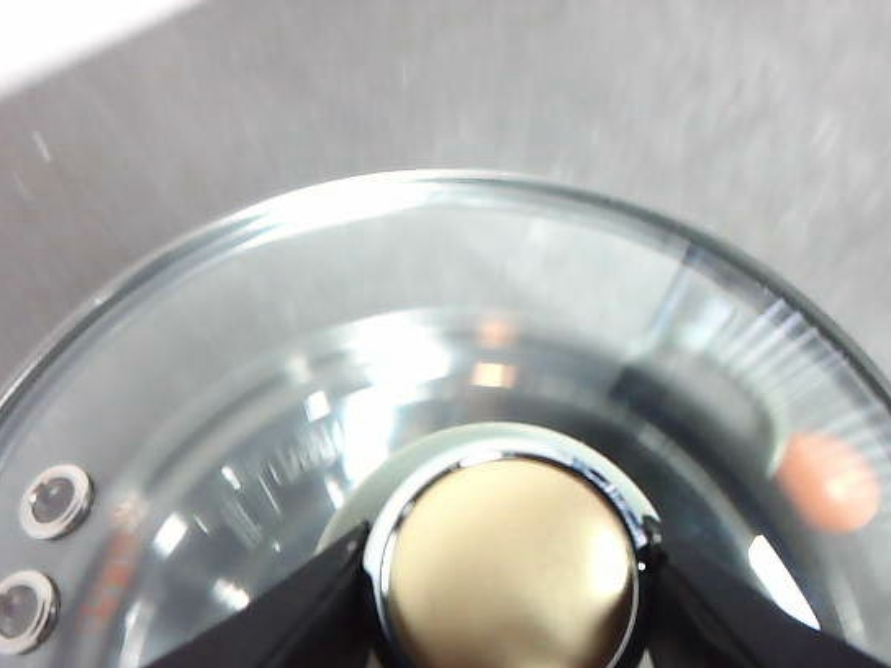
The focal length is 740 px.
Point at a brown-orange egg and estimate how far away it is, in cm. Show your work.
Pixel: (824, 475)
Edges: (799, 509), (856, 453)
Apparent size = sqrt((856 - 799)**2 + (509 - 453)**2) = 80 px
Actual size ~ 2.2 cm
Distance from the camera = focal length * actual size / apparent size = 740 * 2.2 / 80 = 20.4 cm
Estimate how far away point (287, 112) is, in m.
0.46
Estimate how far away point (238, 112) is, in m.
0.46
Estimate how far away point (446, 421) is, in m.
0.24
